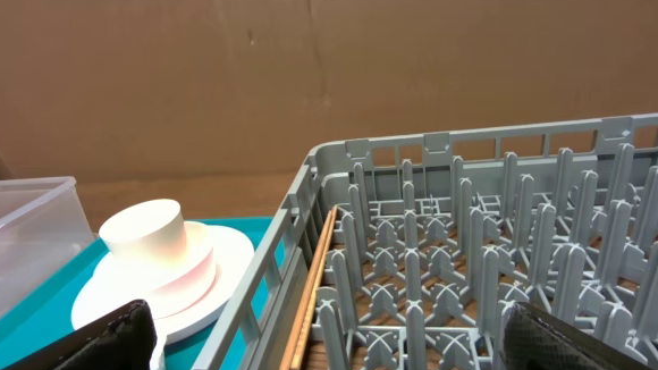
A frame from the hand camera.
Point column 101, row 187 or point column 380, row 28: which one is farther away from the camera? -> Of point column 101, row 187 and point column 380, row 28, the one farther from the camera is point column 101, row 187.
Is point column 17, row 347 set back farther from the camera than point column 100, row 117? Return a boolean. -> false
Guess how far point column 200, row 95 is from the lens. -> Along the camera's viewing axis, point column 200, row 95 is 63.1 cm out.
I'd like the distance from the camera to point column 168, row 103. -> The distance from the camera to point column 168, row 103 is 65.1 cm.
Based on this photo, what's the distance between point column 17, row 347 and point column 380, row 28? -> Going straight from point column 17, row 347 to point column 380, row 28 covers 56.7 cm.
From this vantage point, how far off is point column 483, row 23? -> Measured from the camera, point column 483, row 23 is 50.0 cm away.
